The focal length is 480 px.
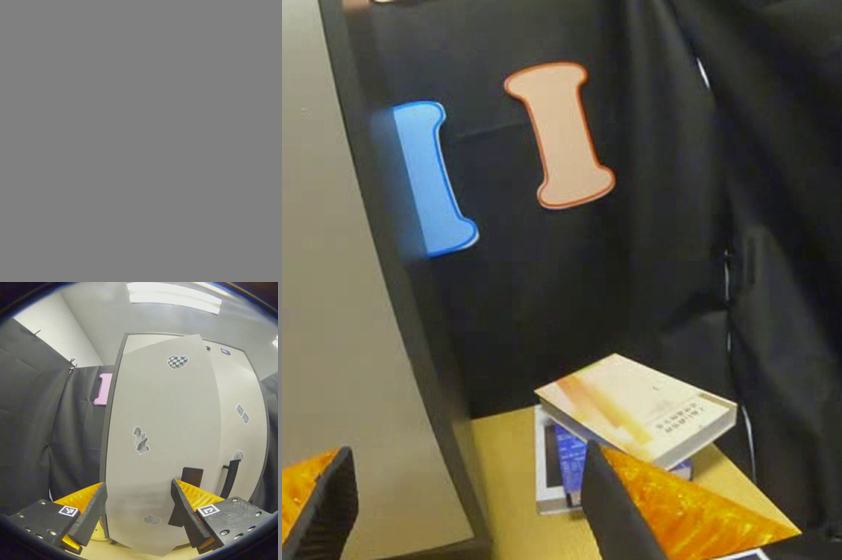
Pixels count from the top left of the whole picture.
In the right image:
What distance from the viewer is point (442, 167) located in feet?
2.373

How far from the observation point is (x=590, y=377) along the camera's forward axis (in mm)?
722

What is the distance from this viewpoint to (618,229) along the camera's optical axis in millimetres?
914

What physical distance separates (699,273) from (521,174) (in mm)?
430

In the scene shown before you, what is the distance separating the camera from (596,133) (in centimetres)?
85.5

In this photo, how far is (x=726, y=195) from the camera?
91.0 centimetres

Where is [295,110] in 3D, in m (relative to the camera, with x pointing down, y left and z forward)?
(-0.118, 0.158, 0.234)

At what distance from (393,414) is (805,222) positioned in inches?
28.84

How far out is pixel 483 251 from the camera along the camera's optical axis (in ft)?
2.644

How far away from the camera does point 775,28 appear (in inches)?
23.29

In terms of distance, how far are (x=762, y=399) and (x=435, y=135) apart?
87.3 centimetres

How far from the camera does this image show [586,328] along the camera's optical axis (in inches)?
36.46

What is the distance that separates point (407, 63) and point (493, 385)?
0.686m

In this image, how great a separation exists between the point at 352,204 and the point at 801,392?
2.945 ft

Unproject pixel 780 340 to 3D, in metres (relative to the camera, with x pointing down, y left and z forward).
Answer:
(0.141, -0.450, 0.878)

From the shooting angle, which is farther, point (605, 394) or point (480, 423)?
point (480, 423)

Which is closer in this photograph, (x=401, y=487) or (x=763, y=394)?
(x=401, y=487)

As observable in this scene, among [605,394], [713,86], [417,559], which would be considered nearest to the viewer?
[417,559]

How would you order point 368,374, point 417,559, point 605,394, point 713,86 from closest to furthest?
1. point 368,374
2. point 417,559
3. point 605,394
4. point 713,86

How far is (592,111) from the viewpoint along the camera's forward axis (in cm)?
84.4

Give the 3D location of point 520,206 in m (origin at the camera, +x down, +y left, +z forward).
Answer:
(-0.149, 0.072, 0.819)

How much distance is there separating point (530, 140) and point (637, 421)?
1.837 ft
